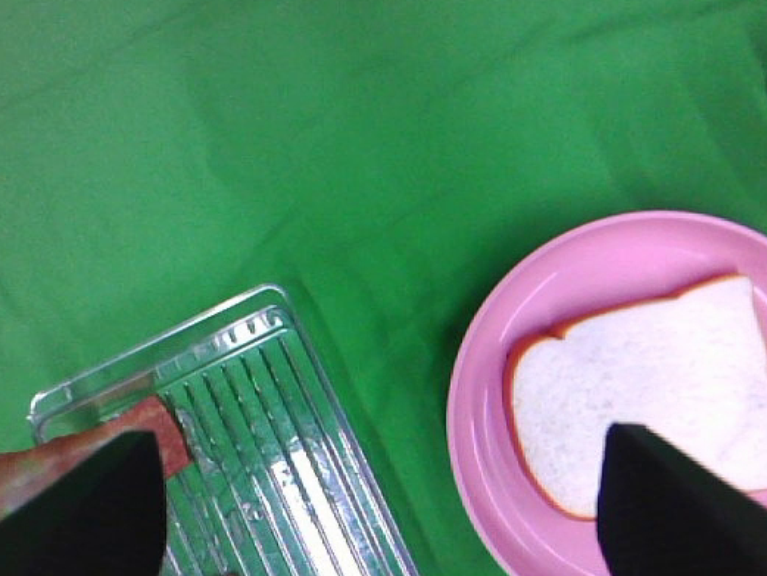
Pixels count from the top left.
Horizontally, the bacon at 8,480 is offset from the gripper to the left.
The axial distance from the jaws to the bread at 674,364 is 21.9 cm.
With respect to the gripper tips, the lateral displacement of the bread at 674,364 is 14.8 cm right.
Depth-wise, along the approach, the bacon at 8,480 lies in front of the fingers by 16.1 cm.
